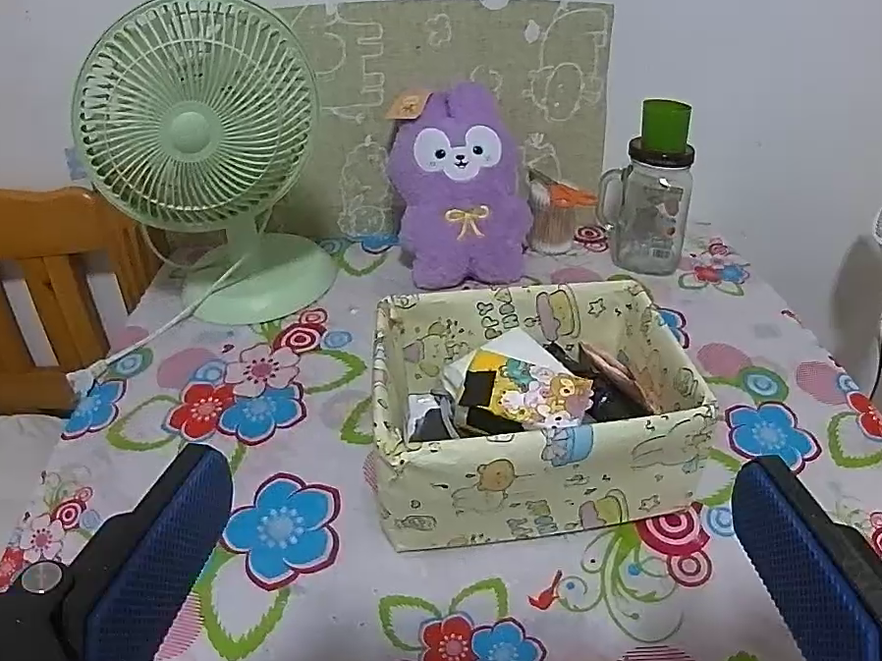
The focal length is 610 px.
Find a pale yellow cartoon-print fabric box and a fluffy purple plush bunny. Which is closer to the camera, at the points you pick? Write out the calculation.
Pale yellow cartoon-print fabric box: pixel (452, 492), depth ~ 31.1 cm
Fluffy purple plush bunny: pixel (452, 160), depth ~ 61.5 cm
Depths: 31.1 < 61.5
Closer: pale yellow cartoon-print fabric box
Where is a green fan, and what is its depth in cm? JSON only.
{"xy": [195, 102], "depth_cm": 42.1}
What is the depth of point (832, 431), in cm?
43.0
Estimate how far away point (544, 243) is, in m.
0.699
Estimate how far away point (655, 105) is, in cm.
58.8
